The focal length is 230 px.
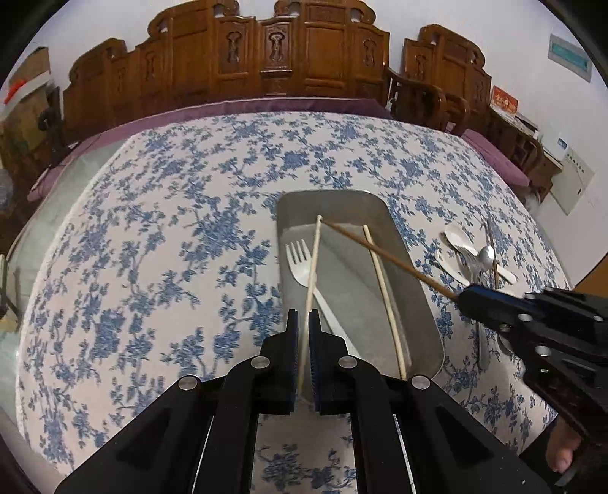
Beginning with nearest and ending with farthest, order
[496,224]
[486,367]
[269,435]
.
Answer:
[269,435] < [486,367] < [496,224]

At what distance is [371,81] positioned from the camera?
0.951 m

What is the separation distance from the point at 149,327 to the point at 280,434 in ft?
0.552

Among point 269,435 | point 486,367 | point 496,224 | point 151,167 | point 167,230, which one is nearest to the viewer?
point 269,435

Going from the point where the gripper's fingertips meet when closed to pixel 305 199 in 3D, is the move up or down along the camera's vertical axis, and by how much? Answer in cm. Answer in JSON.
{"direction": "up", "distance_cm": 10.1}

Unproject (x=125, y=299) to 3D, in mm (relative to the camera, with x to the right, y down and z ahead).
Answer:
(-211, 48, 214)

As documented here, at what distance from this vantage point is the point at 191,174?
0.356 meters

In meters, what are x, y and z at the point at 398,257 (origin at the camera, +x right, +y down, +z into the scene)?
(0.097, -0.001, 0.227)

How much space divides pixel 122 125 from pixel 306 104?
105.7 centimetres

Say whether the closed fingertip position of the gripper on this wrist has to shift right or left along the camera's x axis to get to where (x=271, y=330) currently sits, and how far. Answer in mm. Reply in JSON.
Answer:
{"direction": "left", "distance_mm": 30}

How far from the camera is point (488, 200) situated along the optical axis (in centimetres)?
38.2

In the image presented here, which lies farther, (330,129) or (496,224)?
(330,129)

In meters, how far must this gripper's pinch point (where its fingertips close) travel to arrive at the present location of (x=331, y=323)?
0.089

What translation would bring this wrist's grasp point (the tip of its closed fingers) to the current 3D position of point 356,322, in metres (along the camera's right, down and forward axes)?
(0.052, 0.028, 0.090)

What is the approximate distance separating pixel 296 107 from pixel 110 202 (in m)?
0.853

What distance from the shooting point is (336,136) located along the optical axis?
1.513 feet

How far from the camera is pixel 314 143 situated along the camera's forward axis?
0.433 meters

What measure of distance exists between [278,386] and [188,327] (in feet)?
0.567

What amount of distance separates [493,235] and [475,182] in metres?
0.179

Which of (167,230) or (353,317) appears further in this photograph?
(167,230)

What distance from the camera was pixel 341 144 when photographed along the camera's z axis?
0.437 meters

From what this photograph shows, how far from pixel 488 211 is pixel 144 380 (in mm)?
603

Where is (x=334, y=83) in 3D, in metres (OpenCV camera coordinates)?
(0.163, -0.914, 0.958)

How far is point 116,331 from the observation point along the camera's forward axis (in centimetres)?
19.0

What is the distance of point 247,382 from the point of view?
69 millimetres

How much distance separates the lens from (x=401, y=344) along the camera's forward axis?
0.681 feet
